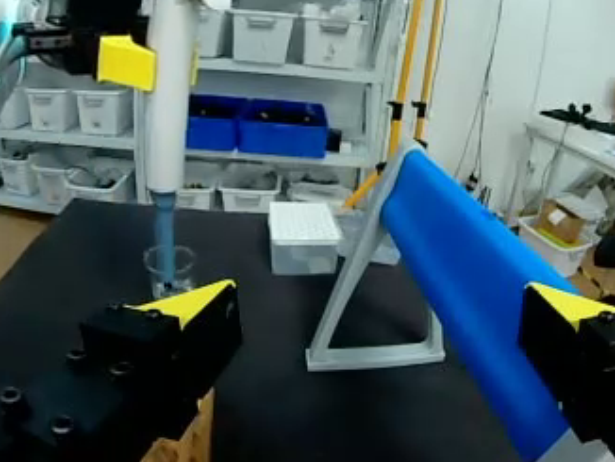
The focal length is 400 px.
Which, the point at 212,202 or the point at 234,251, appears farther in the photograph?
the point at 212,202

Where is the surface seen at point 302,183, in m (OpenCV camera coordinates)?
(-0.027, -0.258, 2.180)

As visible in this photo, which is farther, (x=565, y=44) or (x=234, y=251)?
(x=565, y=44)

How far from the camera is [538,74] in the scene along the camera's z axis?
227.9 cm

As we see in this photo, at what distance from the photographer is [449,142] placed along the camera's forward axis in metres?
2.468

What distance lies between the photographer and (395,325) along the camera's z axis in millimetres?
522

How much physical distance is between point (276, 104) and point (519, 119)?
169.5 cm

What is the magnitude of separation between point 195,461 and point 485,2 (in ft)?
8.741

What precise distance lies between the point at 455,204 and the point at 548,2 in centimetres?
280.9

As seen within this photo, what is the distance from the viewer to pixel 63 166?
6.577ft

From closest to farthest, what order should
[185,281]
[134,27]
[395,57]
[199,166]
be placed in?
[134,27], [185,281], [395,57], [199,166]

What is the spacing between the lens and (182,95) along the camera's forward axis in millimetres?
207

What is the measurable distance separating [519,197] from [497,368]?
272.8 cm

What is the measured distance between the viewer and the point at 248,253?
665mm

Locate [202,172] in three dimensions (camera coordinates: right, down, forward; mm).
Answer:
(-598, -309, 2188)

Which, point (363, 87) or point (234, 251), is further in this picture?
point (363, 87)

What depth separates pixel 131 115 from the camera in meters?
1.944

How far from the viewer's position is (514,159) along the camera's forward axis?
258.2 centimetres

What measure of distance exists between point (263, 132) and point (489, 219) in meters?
1.635

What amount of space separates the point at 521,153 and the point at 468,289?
111.39 inches

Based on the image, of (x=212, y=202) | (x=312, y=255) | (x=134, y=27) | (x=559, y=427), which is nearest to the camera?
(x=559, y=427)

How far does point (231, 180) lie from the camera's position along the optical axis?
85.38 inches

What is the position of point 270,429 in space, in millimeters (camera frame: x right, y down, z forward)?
(-45, 203, 370)
